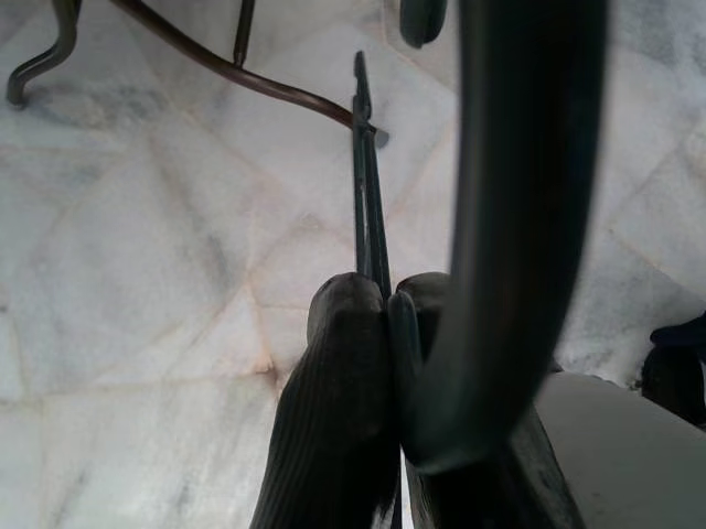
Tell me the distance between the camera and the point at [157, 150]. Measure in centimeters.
about 66.0cm
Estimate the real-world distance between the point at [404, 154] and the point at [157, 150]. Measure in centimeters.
about 36.7cm
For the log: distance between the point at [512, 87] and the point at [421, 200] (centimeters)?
about 56.4cm
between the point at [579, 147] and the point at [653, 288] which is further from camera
the point at [653, 288]
